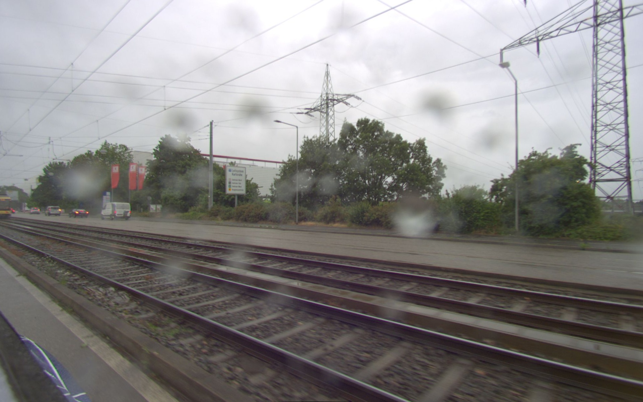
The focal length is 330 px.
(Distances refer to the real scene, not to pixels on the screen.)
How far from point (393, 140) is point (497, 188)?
16.1m

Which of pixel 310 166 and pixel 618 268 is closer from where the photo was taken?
pixel 618 268

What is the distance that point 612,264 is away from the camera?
368 inches

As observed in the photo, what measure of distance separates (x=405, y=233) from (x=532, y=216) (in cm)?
689

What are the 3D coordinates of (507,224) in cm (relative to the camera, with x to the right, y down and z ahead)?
(1090, 137, 1912)

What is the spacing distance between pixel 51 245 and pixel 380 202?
23.7m

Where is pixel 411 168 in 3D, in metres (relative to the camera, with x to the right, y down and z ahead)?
(8.69, -2.84, 30.66)

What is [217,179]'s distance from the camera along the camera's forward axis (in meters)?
45.5

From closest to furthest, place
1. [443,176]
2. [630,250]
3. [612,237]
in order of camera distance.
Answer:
[630,250], [612,237], [443,176]

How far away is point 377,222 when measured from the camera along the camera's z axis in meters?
24.6

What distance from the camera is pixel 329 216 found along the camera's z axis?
27.4 m

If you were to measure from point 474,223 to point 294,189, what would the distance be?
20.3 meters

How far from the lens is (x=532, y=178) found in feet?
57.4

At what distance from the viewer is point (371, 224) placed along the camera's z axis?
24.7 metres

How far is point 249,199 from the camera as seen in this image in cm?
4677

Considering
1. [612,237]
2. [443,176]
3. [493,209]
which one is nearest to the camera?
[612,237]

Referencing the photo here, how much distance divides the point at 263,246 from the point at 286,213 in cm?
1724

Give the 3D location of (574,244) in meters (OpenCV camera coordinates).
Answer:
(12.87, 2.14, 16.68)

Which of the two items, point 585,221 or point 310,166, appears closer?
point 585,221

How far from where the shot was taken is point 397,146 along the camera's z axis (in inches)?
1343

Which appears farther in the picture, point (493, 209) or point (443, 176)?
point (443, 176)

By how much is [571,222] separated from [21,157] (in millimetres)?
38533

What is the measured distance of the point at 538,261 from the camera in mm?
9875
